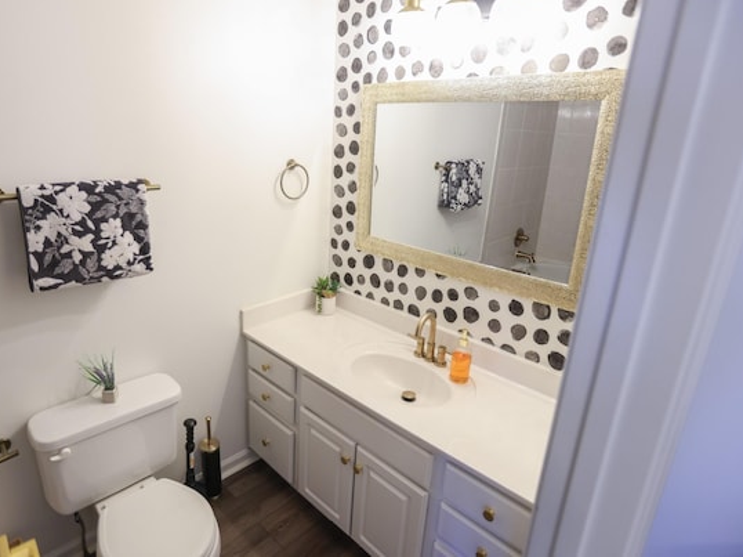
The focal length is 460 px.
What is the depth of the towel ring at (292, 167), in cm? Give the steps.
Edges: (293, 158), (293, 200)
Physical size ≈ 18.8 cm
Apparent size = 200 - 158 = 42 px
Distance from the camera = focal length * physical size / apparent size = 460 * 18.8 / 42 = 205.9 cm
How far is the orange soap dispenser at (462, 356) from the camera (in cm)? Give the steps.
Edges: (464, 329), (458, 384)
Physical size ≈ 20.1 cm
Apparent size = sqrt((464 - 458)^2 + (384 - 329)^2) = 55 px
Distance from the camera = focal length * physical size / apparent size = 460 * 20.1 / 55 = 168.1 cm
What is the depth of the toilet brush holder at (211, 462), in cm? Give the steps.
Edges: (206, 416), (214, 498)
Physical size ≈ 36.0 cm
Apparent size = sqrt((214 - 206)^2 + (498 - 416)^2) = 82 px
Distance from the camera = focal length * physical size / apparent size = 460 * 36.0 / 82 = 202.0 cm
